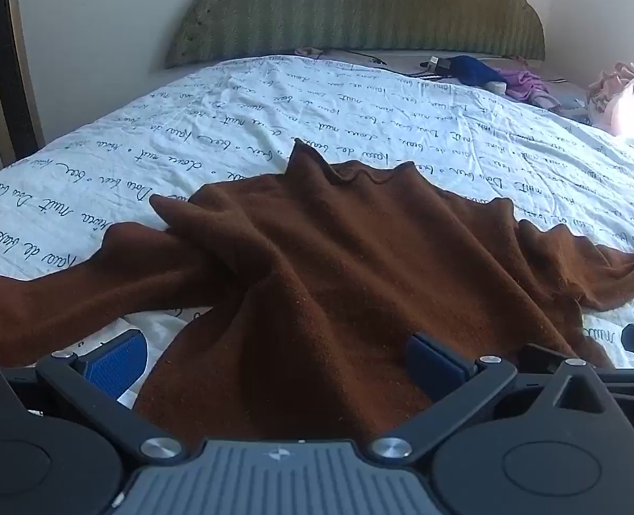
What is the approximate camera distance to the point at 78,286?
27.9 centimetres

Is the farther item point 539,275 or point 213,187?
point 213,187

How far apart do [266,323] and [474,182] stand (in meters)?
0.379

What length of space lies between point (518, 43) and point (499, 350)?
2182 millimetres

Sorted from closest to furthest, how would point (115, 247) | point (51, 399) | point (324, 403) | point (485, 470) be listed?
point (485, 470) < point (51, 399) < point (324, 403) < point (115, 247)

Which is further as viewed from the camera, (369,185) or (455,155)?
(455,155)

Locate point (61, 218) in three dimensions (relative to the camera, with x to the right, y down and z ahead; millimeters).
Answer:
(-273, -40, 355)

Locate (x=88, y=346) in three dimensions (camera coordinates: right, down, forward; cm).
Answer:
(-16.3, 6.7, 24.4)

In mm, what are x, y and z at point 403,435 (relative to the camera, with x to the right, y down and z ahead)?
(17, 33, 67)

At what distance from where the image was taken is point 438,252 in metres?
0.364

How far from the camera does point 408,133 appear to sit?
595mm

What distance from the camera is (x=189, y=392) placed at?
0.221m

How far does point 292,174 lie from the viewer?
432mm

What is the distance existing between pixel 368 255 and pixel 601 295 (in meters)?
0.258

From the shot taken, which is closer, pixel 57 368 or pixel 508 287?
pixel 57 368

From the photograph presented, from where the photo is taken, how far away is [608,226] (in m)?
0.445

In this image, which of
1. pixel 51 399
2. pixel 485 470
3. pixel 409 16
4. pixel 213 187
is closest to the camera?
pixel 485 470

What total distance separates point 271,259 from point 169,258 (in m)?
0.094

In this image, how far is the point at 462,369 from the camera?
104 mm

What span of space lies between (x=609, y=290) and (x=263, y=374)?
36.3 cm

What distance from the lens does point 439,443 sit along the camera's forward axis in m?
0.066

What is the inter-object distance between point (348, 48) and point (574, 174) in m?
1.006

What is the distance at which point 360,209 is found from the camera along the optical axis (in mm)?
408
